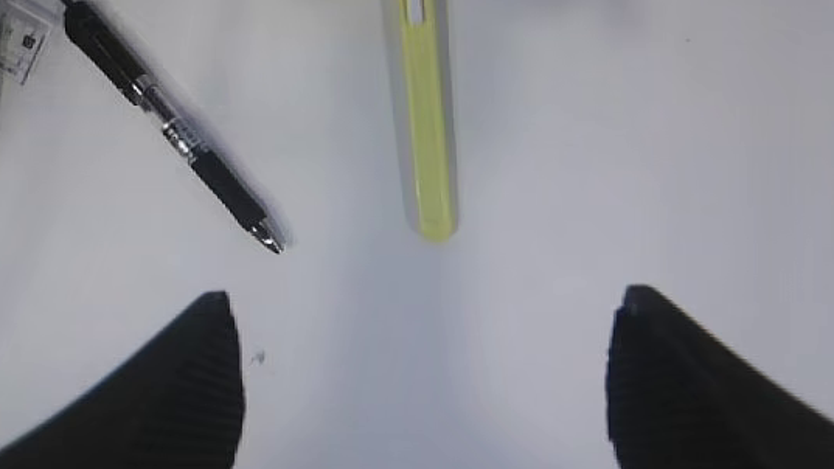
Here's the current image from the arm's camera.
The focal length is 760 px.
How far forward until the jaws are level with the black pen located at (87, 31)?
around 22.8 centimetres
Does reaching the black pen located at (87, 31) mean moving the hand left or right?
left
